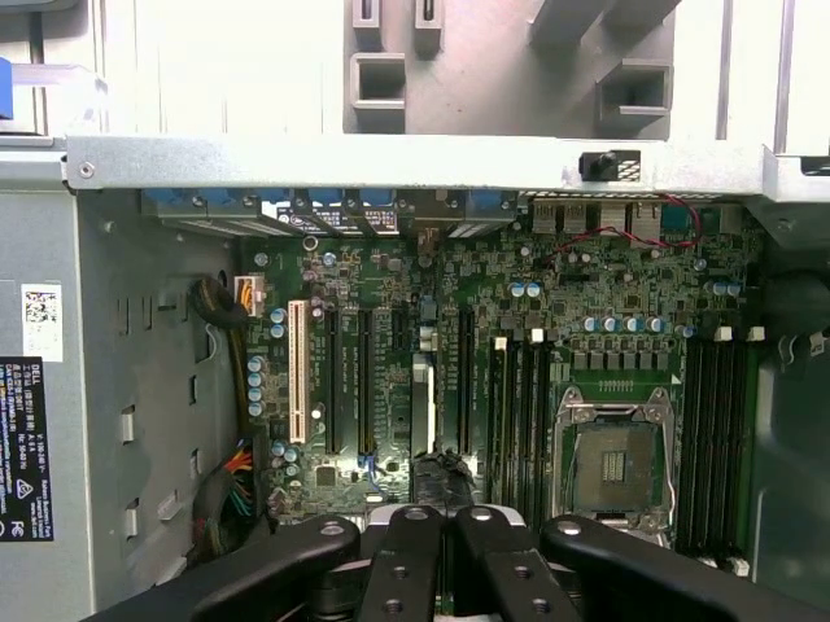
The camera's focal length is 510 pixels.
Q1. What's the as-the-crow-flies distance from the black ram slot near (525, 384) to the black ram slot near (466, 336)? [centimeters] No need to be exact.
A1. 5 cm.

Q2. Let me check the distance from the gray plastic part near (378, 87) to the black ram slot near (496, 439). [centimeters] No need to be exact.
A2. 23 cm.

